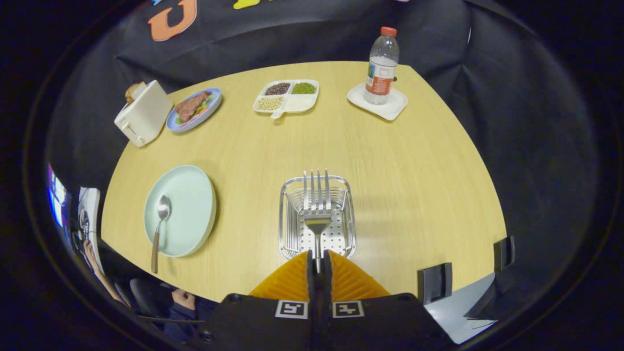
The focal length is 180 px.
Q1. between pixel (423,180) and pixel (242,263) which is further from camera
A1. pixel (423,180)

Q2. For this image, is the pale wood-grain desk at pixel (388,157) less than 30 inches away from the camera?
A2. yes

Q3. Distance, the pale wood-grain desk at pixel (388,157) to pixel (423,180)?
A3. approx. 3.3 inches

Q4. Calculate the distance from the white square coaster at pixel (393,107) to pixel (177,180).
A4. approx. 20.8 inches

Q5. Please estimate how far pixel (338,219) lies from pixel (344,76).
A5. approx. 19.5 inches

